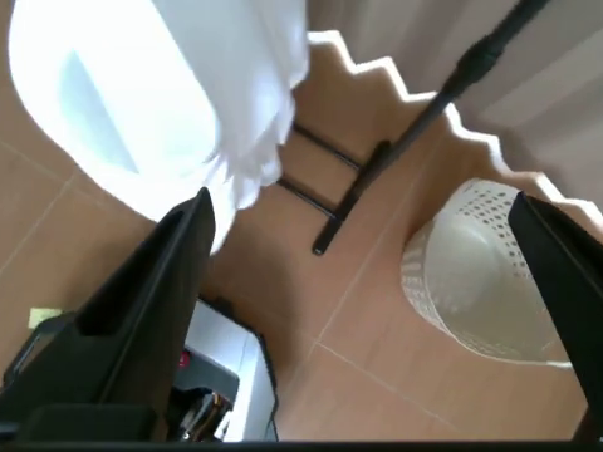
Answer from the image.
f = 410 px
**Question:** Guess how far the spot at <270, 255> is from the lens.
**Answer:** About 47.7 inches from the camera.

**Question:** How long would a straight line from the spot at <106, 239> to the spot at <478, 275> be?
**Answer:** Around 43.2 inches.

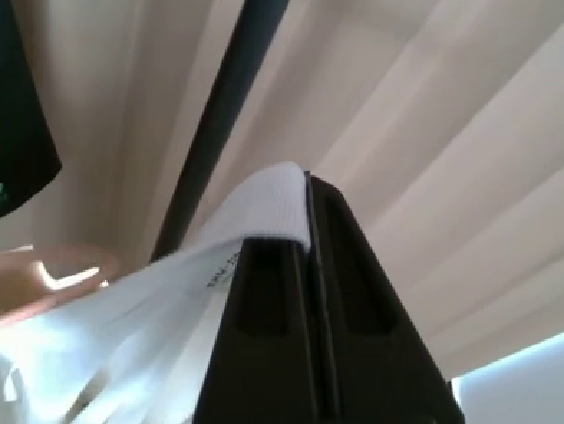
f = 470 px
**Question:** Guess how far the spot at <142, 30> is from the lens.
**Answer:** About 25.2 inches from the camera.

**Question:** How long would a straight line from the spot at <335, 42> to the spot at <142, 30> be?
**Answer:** Around 10.6 inches.

